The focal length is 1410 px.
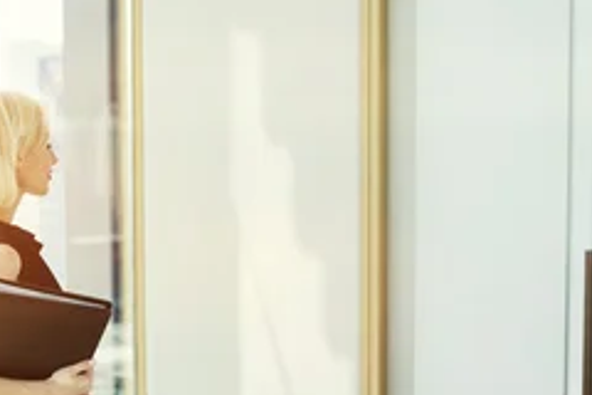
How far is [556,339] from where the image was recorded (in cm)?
469

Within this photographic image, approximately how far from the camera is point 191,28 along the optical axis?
5.06 m

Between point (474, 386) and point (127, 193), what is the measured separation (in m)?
1.43

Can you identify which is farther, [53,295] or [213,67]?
[213,67]

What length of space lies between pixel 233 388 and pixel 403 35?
1371mm

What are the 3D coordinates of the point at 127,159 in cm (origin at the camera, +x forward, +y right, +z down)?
(513, -61, -14)

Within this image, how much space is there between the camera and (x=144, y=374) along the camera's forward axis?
5.10m

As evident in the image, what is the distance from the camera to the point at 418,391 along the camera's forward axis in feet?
16.0

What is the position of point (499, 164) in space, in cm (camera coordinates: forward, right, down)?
(476, 69, -11)

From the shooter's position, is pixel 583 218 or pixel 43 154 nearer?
pixel 43 154

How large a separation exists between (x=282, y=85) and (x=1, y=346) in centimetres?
218

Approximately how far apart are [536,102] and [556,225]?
0.42m

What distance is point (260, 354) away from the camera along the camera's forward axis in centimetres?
496

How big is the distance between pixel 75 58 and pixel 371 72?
42.8 inches

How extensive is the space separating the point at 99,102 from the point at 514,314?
1.68 metres

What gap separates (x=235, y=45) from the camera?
5005 millimetres

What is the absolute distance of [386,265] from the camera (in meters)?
4.88

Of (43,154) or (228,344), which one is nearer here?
(43,154)

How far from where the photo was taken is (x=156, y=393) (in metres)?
5.09

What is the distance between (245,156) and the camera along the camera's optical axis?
4.99 metres

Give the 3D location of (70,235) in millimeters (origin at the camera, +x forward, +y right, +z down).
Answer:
(5096, -811, 139)
